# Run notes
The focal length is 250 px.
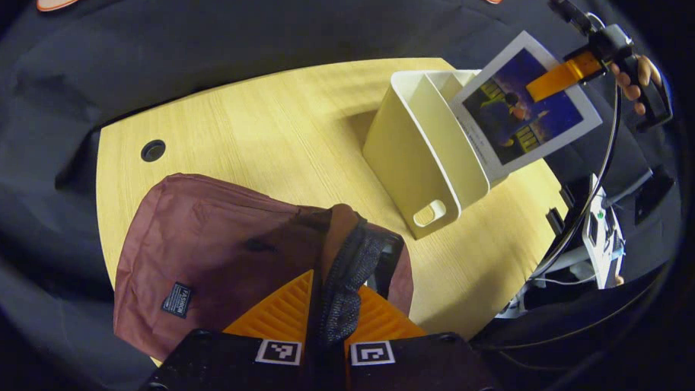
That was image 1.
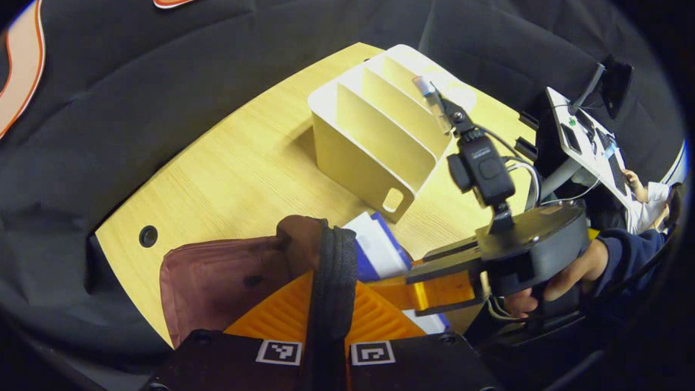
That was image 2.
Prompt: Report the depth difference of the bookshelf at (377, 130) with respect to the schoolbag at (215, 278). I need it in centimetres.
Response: 9.9 centimetres.

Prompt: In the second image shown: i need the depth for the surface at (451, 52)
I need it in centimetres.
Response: 87.2 centimetres.

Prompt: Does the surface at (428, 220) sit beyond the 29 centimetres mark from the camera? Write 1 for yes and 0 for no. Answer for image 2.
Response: 1

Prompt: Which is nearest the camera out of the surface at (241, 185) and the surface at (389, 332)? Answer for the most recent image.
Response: The surface at (389, 332).

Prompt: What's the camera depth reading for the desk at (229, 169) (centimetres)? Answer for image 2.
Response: 49.7 centimetres.

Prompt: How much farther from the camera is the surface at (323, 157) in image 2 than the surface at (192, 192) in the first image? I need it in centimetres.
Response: 17.3 centimetres.

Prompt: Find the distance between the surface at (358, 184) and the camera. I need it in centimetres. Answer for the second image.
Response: 44.9 centimetres.

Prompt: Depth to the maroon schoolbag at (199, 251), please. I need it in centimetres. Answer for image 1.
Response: 27.5 centimetres.

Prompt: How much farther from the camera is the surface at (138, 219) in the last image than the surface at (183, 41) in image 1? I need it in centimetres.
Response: 14.8 centimetres.

